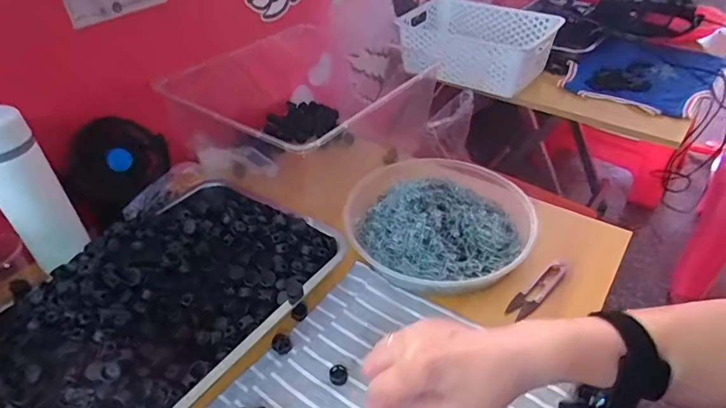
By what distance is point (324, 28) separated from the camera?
2.867 ft

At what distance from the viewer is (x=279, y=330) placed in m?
0.487

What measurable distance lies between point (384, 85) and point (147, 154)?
611 millimetres

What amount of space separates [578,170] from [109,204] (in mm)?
1369

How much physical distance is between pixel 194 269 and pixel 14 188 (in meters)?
0.205

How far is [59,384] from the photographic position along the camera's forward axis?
1.308ft

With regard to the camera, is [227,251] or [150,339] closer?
[150,339]

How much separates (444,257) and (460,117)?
47.8 cm

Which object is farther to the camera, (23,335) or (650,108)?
(650,108)

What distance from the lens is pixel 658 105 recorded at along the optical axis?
0.897 meters

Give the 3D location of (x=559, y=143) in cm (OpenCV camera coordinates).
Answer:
(60.5, -18.7, 144.5)

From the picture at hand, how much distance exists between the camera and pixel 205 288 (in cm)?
48.4

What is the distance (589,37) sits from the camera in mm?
1124

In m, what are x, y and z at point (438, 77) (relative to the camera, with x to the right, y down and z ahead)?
(0.160, -0.266, 0.992)

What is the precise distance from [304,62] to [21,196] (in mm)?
510

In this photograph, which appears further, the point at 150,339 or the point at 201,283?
the point at 201,283

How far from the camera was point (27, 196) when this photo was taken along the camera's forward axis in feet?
1.646

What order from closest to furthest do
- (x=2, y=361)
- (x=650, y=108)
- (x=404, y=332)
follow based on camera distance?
(x=404, y=332) < (x=2, y=361) < (x=650, y=108)

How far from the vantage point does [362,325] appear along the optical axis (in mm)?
488

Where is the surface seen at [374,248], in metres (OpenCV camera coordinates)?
(0.014, 0.051, 0.548)

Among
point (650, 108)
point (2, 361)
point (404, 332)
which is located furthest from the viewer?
point (650, 108)

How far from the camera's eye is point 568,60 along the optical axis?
1026 millimetres
